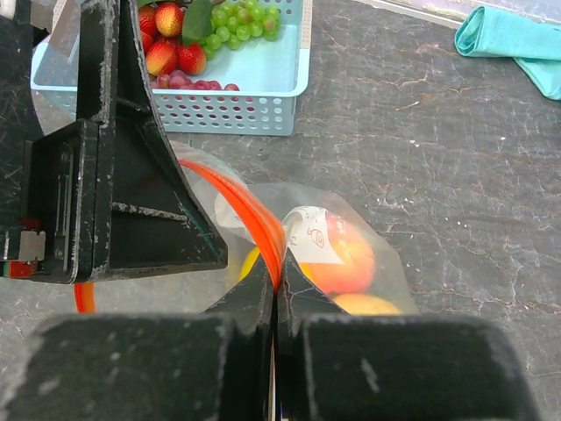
Depth estimate for the spot at pixel column 545, row 366, please.
Answer:
316 mm
Give the depth of the spot at pixel column 435, row 32 relative to the camera.
Answer:
479 mm
Relative to the camera, is the spot at pixel column 402, row 101 nearer than the spot at pixel column 299, row 89?
Answer:
no
Compute the depth of the spot at pixel column 548, row 89 in camera coordinates.
Answer:
430 mm
For this image, determine the depth of the spot at pixel column 439, row 24.
Answer:
485 mm
The spot at pixel column 50, row 174 is how far from the camera?
Answer:
111 mm
